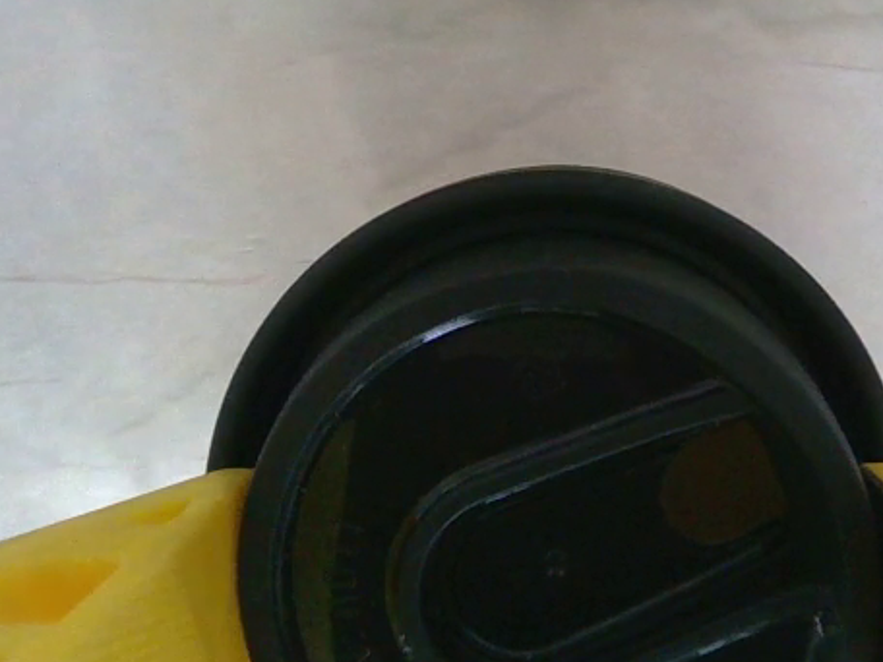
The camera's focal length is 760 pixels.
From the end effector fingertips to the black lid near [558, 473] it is 15mm.
